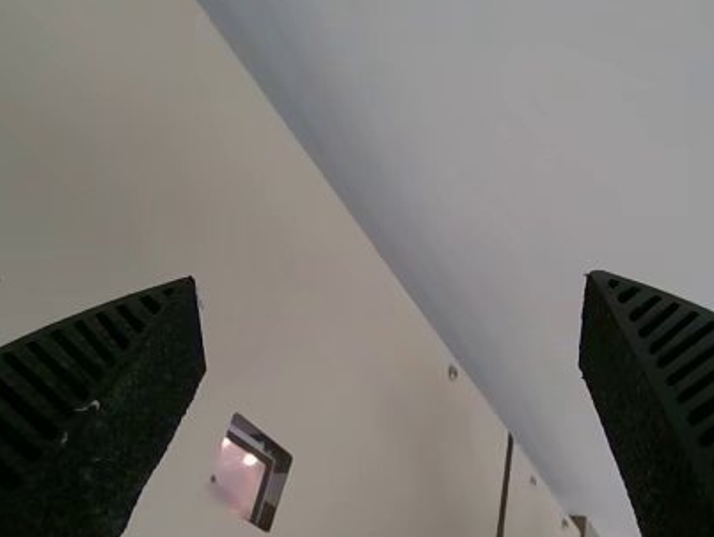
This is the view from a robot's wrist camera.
I'm checking: the spot at pixel [588, 520] further than 1.9 m from the camera?
nope
Order the spot at pixel [309, 121] and the spot at pixel [231, 200] by distance to the camera: which is closest?
spot at pixel [231, 200]
the camera and the spot at pixel [469, 214] less than 1 m apart?
yep
